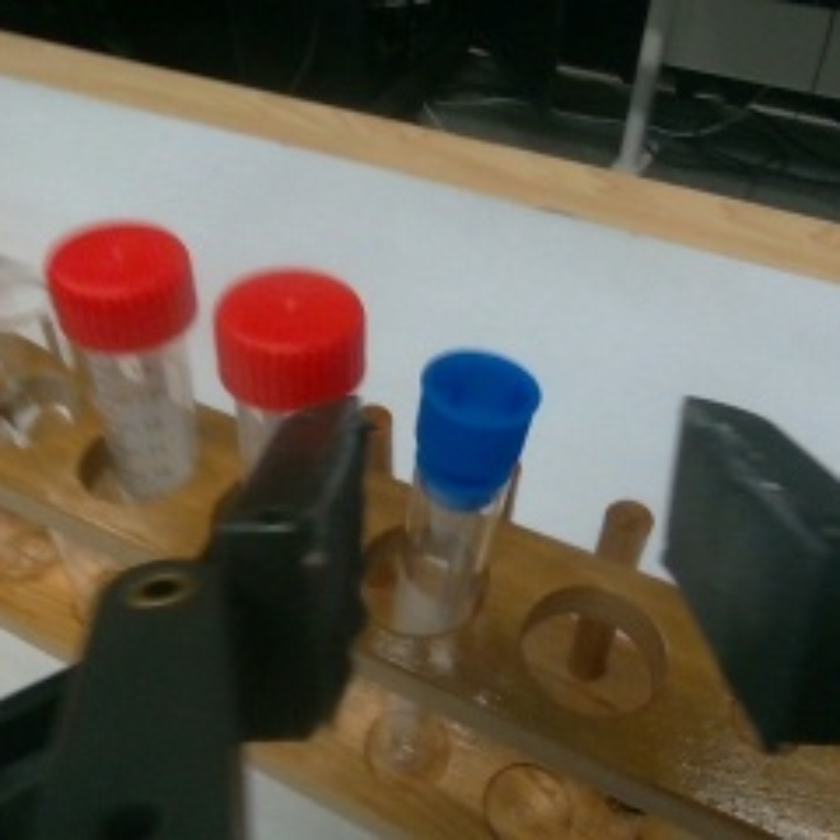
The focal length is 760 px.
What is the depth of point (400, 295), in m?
0.33
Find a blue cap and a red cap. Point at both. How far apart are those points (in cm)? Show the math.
Blue cap: pixel (484, 393), depth: about 10.4 cm
Red cap: pixel (292, 320), depth: about 10.1 cm
Gap across the image: about 2.8 cm
Depth gap = 10.4 - 10.1 = 0.3 cm
Straight-line distance = sqrt(gap across the image^2 + depth gap^2) = sqrt(2.8^2 + 0.3^2) = 2.8 cm
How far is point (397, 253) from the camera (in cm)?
35.0
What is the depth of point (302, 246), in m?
0.35
